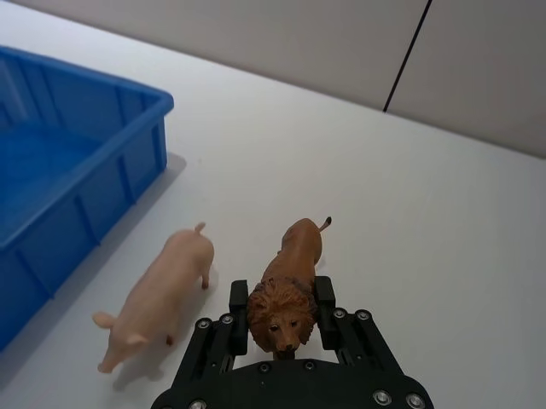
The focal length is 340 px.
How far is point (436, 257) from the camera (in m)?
0.29
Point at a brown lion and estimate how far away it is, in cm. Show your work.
Location: (297, 248)
Opposite edges: (256, 285), (312, 290)
Apparent size = sqrt((312 - 256)^2 + (290 - 285)^2) = 56 px
True size: about 2.7 cm
Depth = focal length * true size / apparent size = 340 * 2.7 / 56 = 16.4 cm
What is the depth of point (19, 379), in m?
0.18
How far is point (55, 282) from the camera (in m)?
0.22
